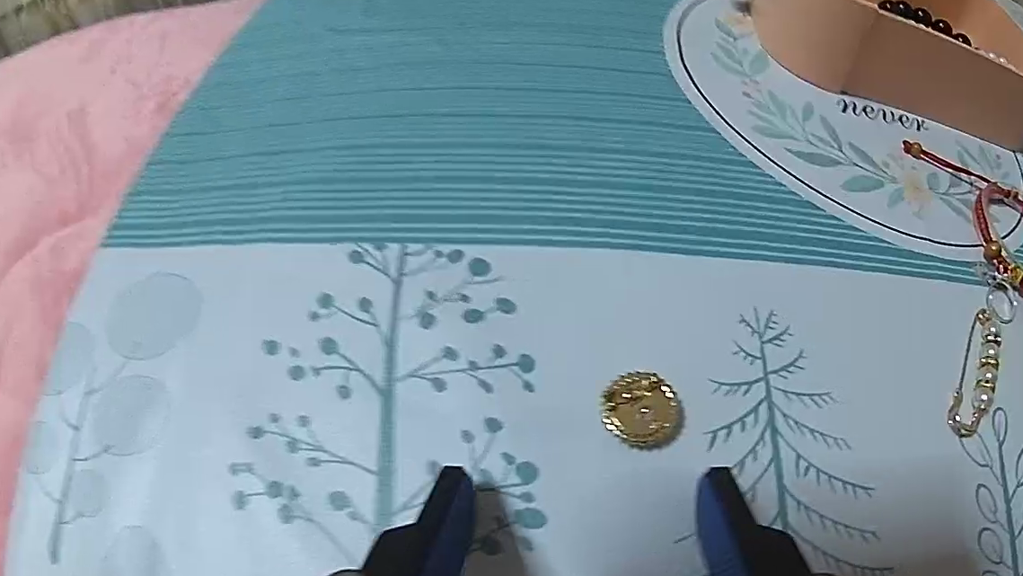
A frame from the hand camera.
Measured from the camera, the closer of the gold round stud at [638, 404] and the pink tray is the gold round stud.
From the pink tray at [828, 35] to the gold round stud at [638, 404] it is 7.1 inches.
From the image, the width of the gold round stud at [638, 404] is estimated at 0.8 inches.
